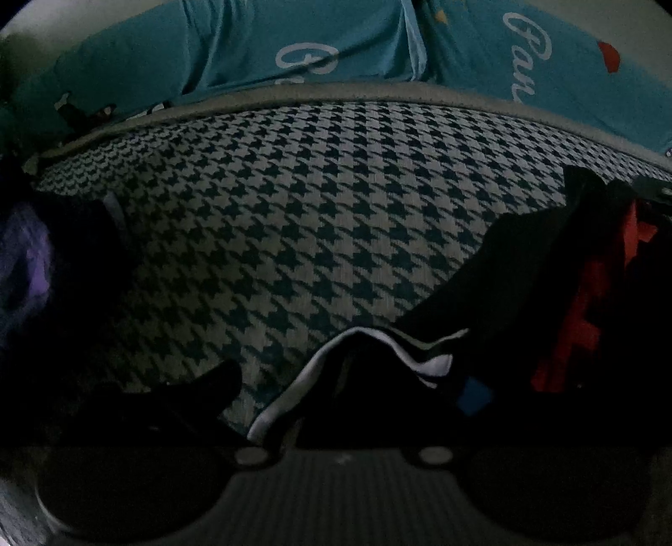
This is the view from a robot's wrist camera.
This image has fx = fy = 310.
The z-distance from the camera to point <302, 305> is 181mm.
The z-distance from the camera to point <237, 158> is 255mm.
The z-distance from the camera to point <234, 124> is 291mm.
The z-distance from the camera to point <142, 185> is 243mm.
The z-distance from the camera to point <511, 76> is 298mm.
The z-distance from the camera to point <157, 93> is 308mm.
